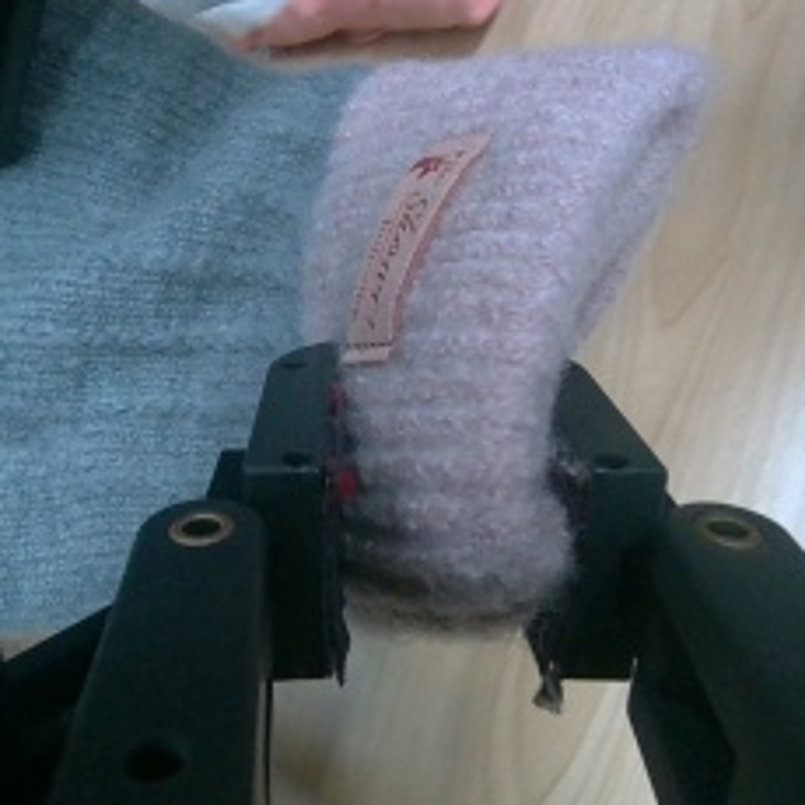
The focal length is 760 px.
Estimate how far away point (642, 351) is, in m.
0.242
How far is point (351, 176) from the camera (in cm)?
12.6
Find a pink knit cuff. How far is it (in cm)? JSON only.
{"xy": [582, 113], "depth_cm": 10.0}
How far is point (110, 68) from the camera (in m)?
0.120
